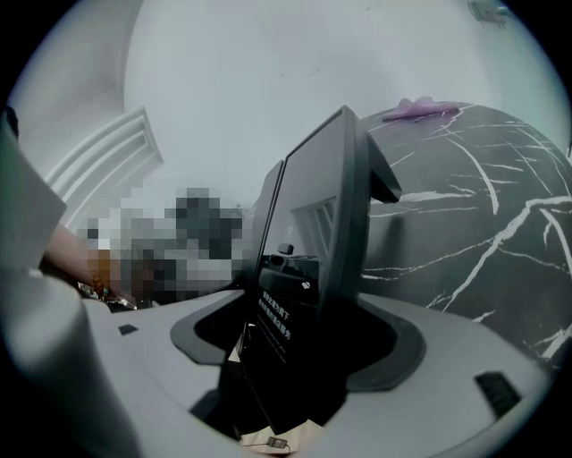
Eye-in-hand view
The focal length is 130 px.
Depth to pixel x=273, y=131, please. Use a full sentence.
The depth of pixel x=273, y=131 is 657 millimetres.
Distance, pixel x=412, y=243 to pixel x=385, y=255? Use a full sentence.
A straight line from pixel x=412, y=243 to pixel x=385, y=255 would be 28 millimetres long.
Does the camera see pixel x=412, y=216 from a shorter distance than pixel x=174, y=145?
yes
